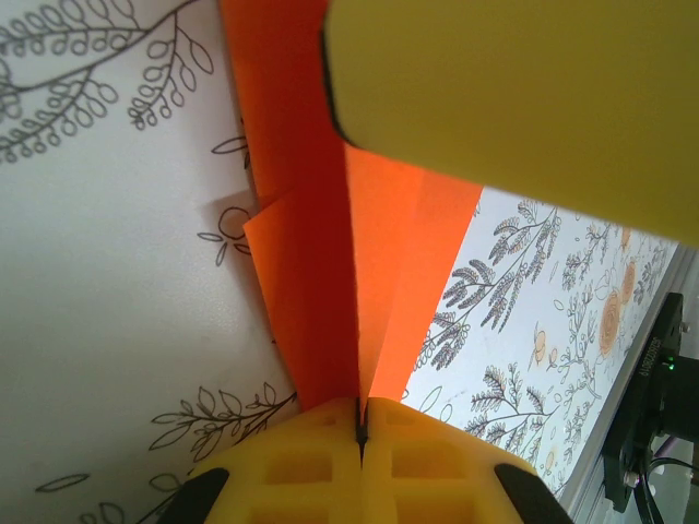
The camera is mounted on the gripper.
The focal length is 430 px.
Is point (478, 433) nearer to the point the photo was taken from than point (157, 180)? Answer yes or no. no
Tell me how far it is between point (157, 180) and point (360, 242). [centimetres] 3.7
At what distance from the camera does point (360, 242) appear, in centimetres? 8.1
How far is point (182, 331) from me, looking through this camera, in centimetres? 6.7
Estimate the camera's range to point (167, 20). [centimetres] 6.0
how far point (478, 433) from point (268, 96)
[centimetres] 12.9
Let me know the depth of point (268, 96). [centimetres] 6.8
Guess how far point (421, 419) is from the lens. [centimetres] 7.9
